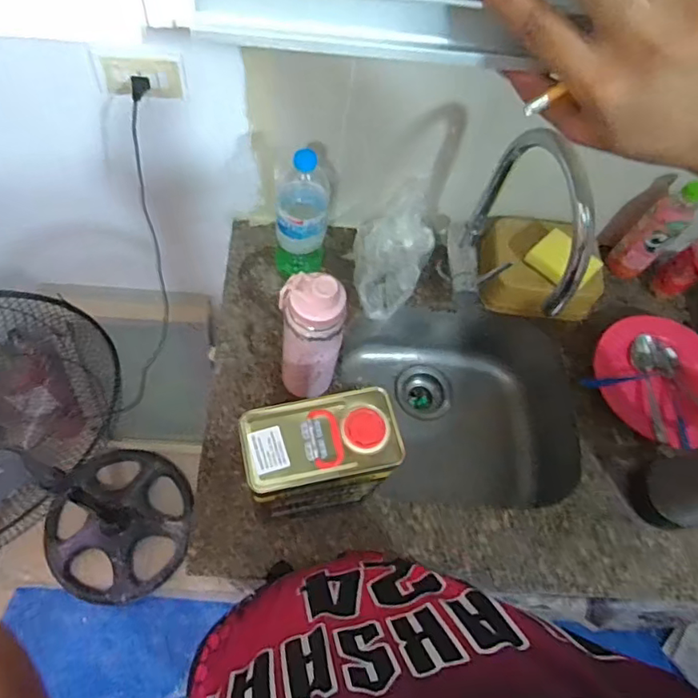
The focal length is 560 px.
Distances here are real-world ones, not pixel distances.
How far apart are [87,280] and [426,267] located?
2.228 feet

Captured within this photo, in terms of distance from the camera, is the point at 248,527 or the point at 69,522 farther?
the point at 69,522

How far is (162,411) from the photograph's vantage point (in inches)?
59.69

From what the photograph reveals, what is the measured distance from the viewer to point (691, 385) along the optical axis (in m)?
0.918

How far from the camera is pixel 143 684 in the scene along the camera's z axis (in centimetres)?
134.8

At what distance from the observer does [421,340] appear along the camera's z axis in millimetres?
1119

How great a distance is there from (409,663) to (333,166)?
71.5 cm

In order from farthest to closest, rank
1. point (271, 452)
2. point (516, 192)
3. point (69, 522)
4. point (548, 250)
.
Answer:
point (69, 522), point (516, 192), point (548, 250), point (271, 452)

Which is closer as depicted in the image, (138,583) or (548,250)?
(548,250)

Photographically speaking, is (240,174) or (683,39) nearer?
(683,39)

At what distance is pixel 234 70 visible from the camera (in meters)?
0.705

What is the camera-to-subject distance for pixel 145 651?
1.381m

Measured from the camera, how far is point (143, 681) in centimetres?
135.1

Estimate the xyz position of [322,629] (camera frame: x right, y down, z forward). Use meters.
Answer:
(-0.018, 0.186, 0.373)

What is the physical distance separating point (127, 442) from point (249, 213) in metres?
0.822

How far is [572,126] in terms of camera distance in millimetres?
332

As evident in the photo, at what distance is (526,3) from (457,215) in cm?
70.1

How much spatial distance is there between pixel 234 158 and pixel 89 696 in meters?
1.287

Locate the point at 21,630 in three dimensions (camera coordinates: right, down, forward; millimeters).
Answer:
(-777, 666, 1283)

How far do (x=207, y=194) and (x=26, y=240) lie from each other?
15.13 inches

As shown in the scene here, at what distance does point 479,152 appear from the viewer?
2.928ft

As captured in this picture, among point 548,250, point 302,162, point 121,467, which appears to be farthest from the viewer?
point 121,467

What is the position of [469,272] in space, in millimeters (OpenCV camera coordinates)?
(192, -123, 904)
